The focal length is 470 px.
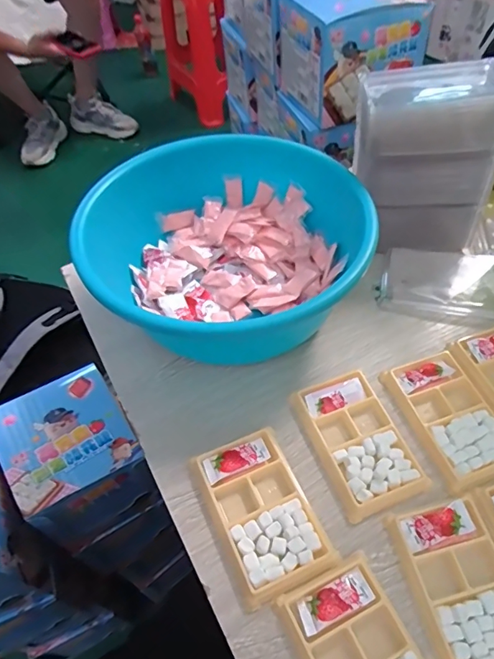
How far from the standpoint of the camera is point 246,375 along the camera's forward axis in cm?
48.3

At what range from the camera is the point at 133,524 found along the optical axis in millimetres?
672

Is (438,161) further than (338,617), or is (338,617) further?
(438,161)

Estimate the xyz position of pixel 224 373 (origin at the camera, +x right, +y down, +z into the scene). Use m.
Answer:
(-0.022, 0.049, 0.491)

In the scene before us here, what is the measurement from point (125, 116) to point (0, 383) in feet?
4.79

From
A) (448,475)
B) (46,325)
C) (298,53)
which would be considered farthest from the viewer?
(46,325)

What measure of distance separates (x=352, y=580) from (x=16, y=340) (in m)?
0.81

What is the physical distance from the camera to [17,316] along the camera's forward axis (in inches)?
38.52

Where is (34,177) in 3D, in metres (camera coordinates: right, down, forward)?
(-0.799, -0.557, 2.037)

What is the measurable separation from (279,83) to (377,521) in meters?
0.73

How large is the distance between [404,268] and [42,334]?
0.68 metres

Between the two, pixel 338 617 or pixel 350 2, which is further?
pixel 350 2

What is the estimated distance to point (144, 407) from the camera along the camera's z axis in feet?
1.54

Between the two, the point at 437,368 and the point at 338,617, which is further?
the point at 437,368

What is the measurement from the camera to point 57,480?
558mm

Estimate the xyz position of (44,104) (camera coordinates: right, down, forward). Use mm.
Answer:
(-750, -822, 2053)

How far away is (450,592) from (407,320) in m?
0.29

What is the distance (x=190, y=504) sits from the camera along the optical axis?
15.58 inches

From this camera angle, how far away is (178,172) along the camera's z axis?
22.43 inches

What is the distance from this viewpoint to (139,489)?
62.1 centimetres

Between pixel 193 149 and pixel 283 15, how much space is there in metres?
0.33

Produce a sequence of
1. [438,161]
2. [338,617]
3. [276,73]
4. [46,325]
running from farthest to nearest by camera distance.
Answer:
1. [46,325]
2. [276,73]
3. [438,161]
4. [338,617]

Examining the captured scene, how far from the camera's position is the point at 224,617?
1.089 feet
